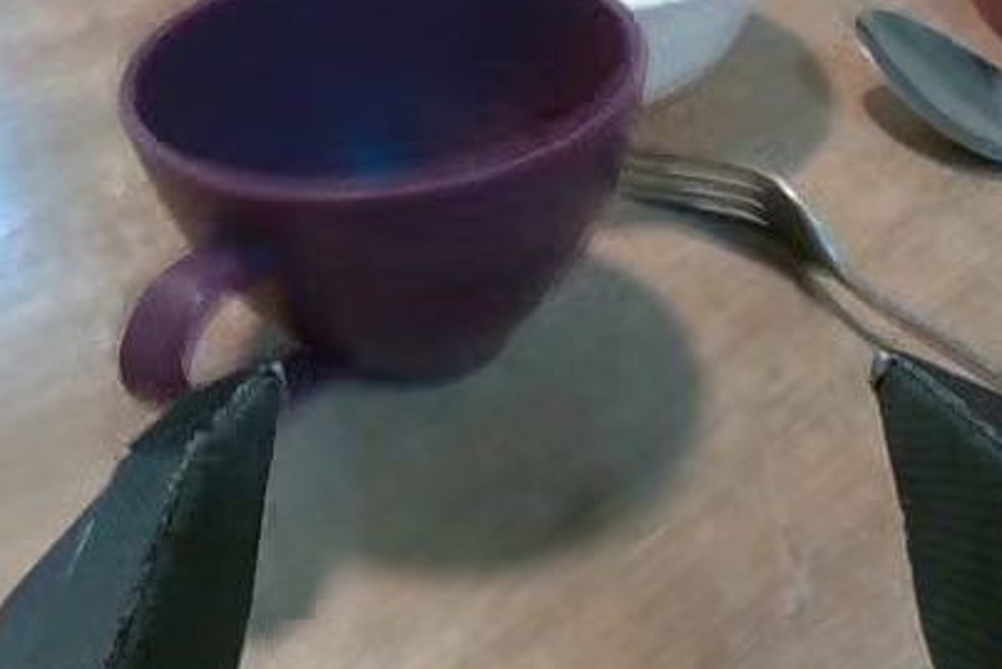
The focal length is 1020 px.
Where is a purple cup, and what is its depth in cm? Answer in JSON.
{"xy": [433, 225], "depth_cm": 15.9}
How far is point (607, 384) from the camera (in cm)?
20.9
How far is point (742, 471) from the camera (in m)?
0.190
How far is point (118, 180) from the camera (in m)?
0.277
